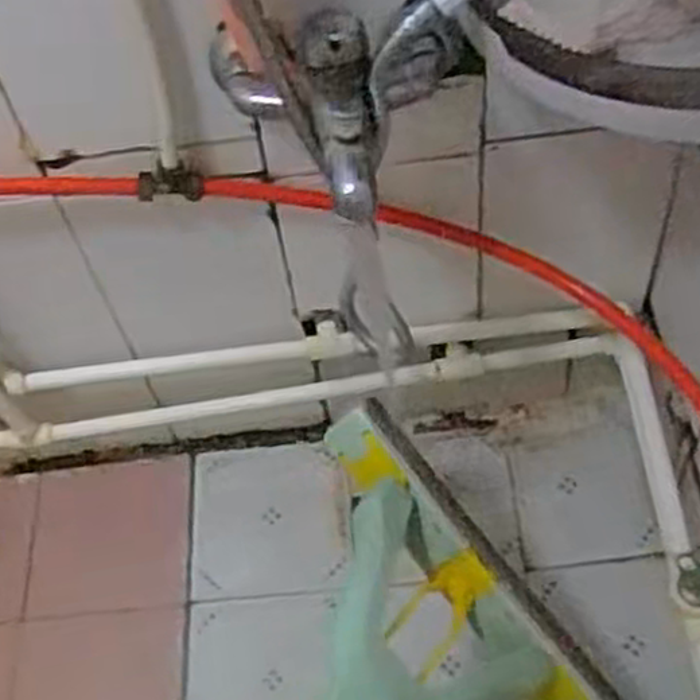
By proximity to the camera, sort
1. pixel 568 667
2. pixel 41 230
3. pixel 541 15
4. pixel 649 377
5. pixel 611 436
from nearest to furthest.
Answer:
pixel 541 15
pixel 568 667
pixel 41 230
pixel 649 377
pixel 611 436

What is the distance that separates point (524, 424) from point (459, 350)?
0.170 meters

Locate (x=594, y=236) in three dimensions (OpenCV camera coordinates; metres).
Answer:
(0.250, -0.117, 1.030)

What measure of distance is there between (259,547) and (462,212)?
48.3 cm

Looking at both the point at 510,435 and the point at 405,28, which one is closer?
the point at 405,28

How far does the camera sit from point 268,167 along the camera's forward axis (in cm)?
90.9

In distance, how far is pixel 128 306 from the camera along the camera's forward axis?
3.438 ft

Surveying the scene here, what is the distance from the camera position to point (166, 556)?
1.207m

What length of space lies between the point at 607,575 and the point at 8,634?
0.696 m

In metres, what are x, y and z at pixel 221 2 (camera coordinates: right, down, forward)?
(-0.101, -0.273, 0.786)

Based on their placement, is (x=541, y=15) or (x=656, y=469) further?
(x=656, y=469)

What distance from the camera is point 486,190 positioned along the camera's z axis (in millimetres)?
951

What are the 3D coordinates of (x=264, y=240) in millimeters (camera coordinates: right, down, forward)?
(-85, -110, 1000)

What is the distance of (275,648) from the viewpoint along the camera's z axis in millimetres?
1115

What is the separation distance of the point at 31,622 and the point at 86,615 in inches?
2.63

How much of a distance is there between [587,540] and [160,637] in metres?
0.502

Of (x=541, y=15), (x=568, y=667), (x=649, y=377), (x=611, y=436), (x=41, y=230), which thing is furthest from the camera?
(x=611, y=436)

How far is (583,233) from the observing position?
1.026 m

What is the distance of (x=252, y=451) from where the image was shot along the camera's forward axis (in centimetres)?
125.7

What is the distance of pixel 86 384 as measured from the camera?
1080 millimetres

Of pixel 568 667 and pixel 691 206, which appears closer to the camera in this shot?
pixel 568 667

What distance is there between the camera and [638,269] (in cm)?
108.4

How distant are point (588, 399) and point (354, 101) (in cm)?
63.0
